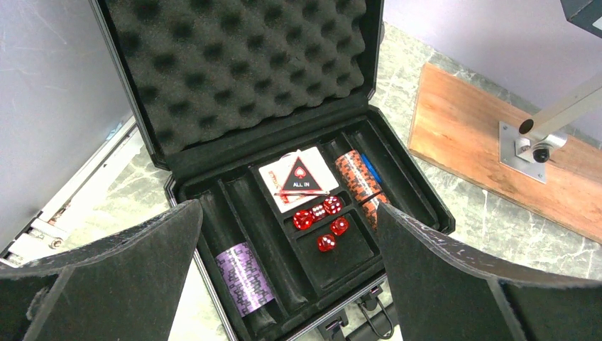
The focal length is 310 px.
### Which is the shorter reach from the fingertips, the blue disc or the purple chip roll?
the purple chip roll

